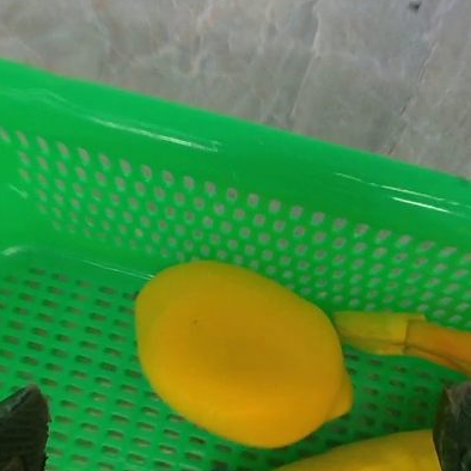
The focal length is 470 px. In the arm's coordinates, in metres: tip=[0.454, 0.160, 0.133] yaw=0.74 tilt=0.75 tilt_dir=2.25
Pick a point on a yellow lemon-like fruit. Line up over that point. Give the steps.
Yellow lemon-like fruit: at (239, 354)
Going straight down, the gripper lands at: (230, 400)
Error right in the image ≈ 0.003 m
Error up in the image ≈ 0.015 m
Image right, in the arm's axes = (cos(yaw), sin(yaw)) = (cos(0.74), sin(0.74)) = (0.738, 0.674)
Image up, in the arm's axes = (-sin(yaw), cos(yaw)) = (-0.674, 0.738)
Move = error right × image right + error up × image up = 0.003 × (0.738, 0.674) + 0.015 × (-0.674, 0.738) = (-0.008, 0.013) m
New position = tip + move = (0.454, 0.160) + (-0.008, 0.013) = (0.446, 0.173) m
Length of the move = √((-0.008)² + 0.013²) = 0.015 m
Lined up before moving (within 0.02 m)? 0.015 < 0.02, so yes
